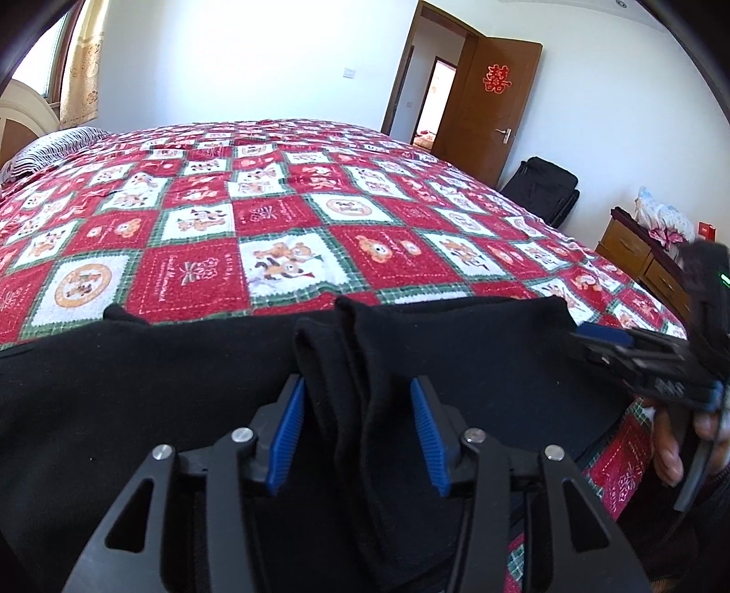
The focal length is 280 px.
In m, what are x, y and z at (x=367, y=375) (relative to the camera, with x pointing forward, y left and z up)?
(0.106, -0.004, -0.025)

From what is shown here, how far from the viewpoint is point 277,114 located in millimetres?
1753

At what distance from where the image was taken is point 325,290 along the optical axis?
0.187 meters

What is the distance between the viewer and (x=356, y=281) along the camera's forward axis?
0.202 m

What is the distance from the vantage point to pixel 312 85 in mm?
1674

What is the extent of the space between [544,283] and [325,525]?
342 millimetres

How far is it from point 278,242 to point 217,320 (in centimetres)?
12.0

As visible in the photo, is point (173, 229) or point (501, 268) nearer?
point (173, 229)

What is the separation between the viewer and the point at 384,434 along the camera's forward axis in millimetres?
101

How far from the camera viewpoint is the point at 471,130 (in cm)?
216.6

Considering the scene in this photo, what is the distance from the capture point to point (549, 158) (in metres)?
1.639

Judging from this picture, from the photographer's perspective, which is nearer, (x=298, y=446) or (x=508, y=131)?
(x=298, y=446)

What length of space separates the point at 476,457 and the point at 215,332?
0.378 feet

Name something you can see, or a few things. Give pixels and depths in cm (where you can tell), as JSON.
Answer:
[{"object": "red patchwork bedspread", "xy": [273, 228], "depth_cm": 24.6}, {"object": "brown door", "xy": [483, 100], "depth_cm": 189.6}, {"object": "black suitcase", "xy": [543, 187], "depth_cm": 168.8}, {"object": "wooden dresser", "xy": [638, 260]}]

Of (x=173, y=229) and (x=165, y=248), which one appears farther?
(x=173, y=229)

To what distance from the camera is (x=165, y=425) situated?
86 millimetres

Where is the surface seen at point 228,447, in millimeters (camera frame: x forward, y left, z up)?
(65, 35, -38)

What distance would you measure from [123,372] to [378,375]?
4.44 inches
